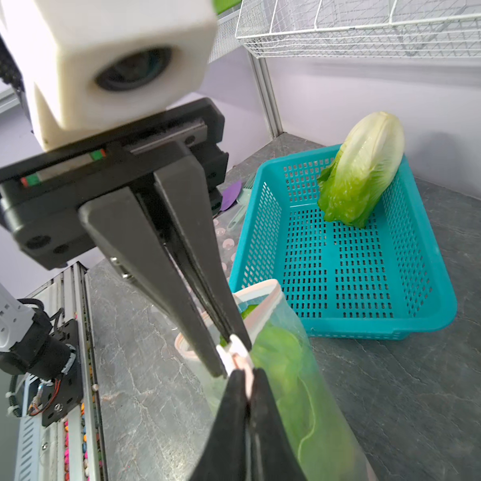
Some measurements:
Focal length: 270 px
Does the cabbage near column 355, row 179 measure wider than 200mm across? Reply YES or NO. NO
